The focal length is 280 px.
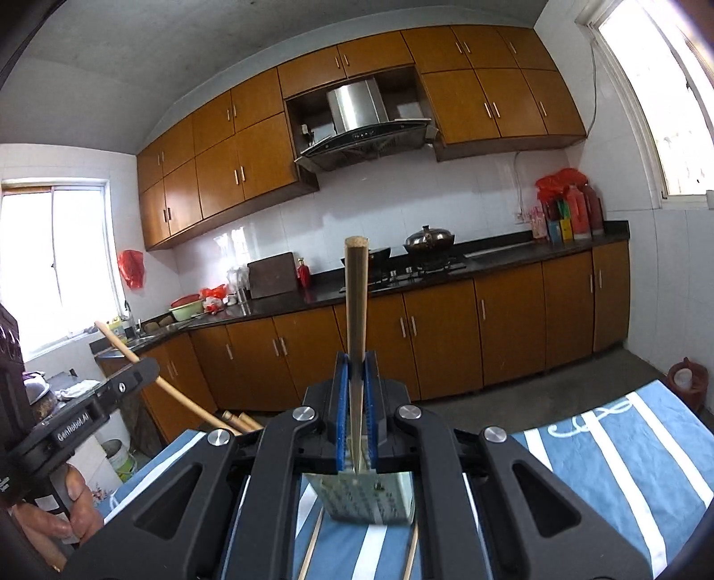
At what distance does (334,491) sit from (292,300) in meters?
1.497

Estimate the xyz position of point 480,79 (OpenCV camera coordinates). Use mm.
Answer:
(788, -1337, 1237)

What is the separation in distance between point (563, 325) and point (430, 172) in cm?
133.8

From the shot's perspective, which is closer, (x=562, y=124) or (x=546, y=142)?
(x=562, y=124)

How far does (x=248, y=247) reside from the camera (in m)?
2.142

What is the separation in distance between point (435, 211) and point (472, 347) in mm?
966

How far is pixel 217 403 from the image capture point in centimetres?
183.2

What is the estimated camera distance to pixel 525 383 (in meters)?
1.394

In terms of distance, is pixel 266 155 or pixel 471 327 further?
pixel 266 155

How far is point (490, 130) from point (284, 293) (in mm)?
1803

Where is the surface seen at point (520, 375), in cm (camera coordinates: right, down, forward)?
(97.1, 51.0, 137.8)

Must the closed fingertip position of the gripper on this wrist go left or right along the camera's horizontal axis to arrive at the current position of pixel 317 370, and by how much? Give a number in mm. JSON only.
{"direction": "left", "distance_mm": 237}

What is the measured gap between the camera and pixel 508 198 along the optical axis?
1.693 metres

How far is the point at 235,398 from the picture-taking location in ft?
5.810

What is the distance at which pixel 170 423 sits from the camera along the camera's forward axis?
1343 millimetres

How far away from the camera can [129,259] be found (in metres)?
1.685

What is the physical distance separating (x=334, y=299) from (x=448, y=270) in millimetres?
633

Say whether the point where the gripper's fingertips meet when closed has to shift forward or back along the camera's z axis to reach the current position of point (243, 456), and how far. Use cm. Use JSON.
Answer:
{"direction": "back", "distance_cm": 6.5}

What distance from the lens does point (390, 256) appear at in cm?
192.9

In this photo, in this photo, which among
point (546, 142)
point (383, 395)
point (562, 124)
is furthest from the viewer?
point (546, 142)

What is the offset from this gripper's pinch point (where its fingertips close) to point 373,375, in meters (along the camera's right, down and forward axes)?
(0.005, -0.004, -0.029)

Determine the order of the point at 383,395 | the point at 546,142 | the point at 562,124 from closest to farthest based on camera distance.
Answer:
the point at 383,395, the point at 562,124, the point at 546,142

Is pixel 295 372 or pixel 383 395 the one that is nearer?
pixel 383 395

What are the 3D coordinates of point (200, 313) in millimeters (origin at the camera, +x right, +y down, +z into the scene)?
(-1316, 196, 2052)

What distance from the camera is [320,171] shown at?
6.171 feet

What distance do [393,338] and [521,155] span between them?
162.9 cm

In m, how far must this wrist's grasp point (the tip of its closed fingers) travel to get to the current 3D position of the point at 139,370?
0.160
